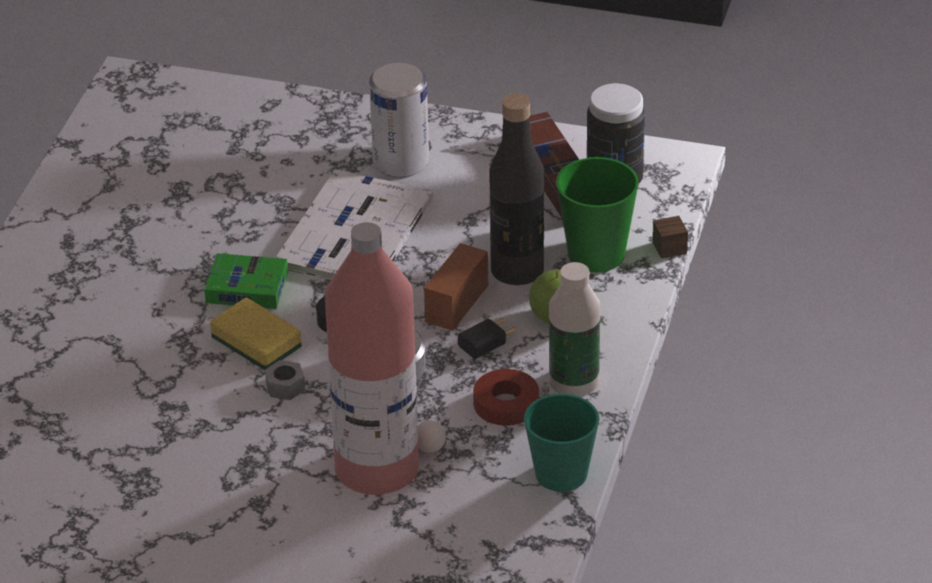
Q: Would you mind estimating how wide the bottle seen at (516,199) is?
A: 6cm
Q: Looking at this picture, how long is the block seen at (456,286)?
A: 10cm
Q: distance from the book seen at (349,208) to the block seen at (456,286)?
A: 23cm
